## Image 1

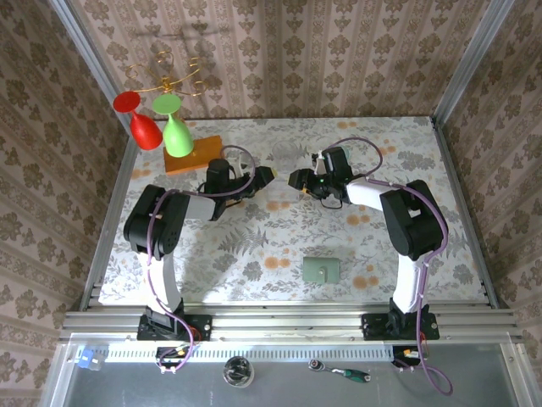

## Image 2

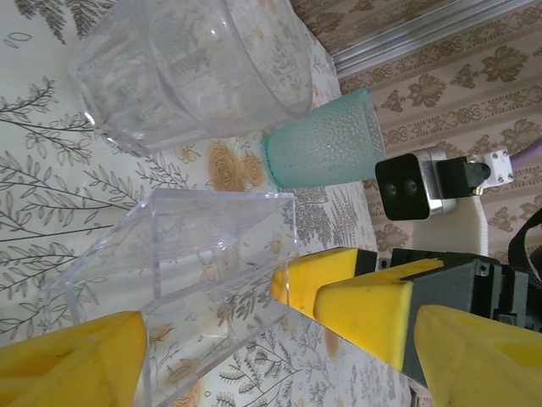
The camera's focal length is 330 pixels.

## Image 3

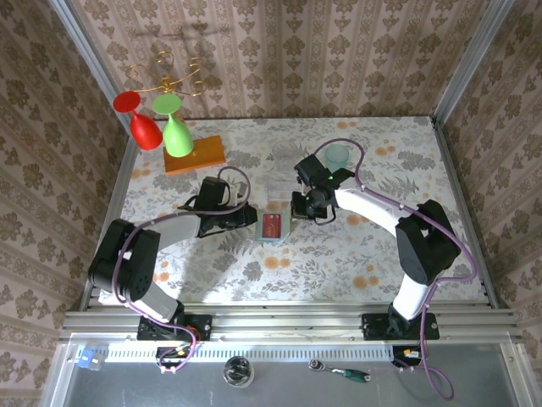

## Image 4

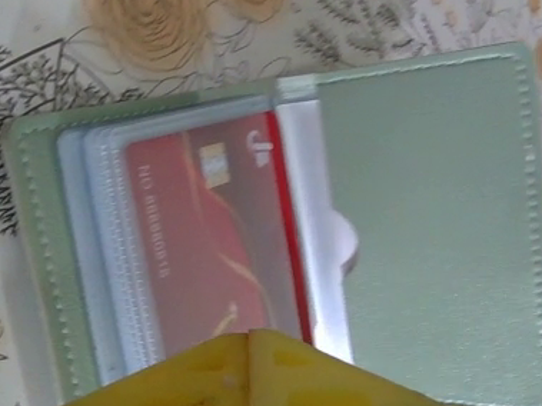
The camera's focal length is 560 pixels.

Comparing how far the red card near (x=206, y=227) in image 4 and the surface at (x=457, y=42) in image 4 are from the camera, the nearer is the red card near (x=206, y=227) in image 4.
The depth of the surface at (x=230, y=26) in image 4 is 16.5 centimeters.
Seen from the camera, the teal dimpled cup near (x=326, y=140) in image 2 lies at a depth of 26.5 centimeters.
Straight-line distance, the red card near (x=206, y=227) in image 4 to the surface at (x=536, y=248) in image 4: 8.8 centimeters.
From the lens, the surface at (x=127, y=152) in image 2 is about 16.9 centimeters away.
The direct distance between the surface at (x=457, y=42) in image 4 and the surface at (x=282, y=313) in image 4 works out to 17.9 centimeters.
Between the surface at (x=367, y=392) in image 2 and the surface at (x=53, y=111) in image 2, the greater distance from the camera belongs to the surface at (x=367, y=392) in image 2.
